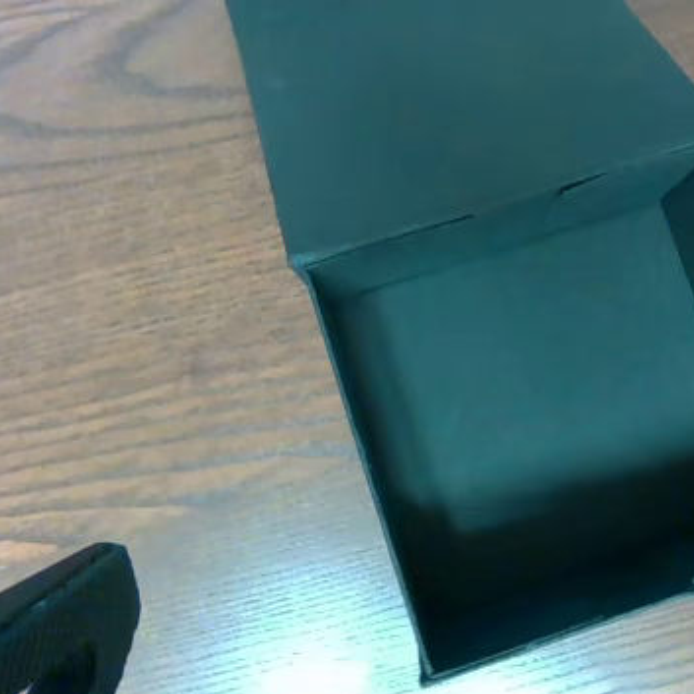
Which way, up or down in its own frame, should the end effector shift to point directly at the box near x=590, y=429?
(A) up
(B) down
(B) down
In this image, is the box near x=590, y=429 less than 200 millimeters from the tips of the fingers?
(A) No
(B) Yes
(A) No
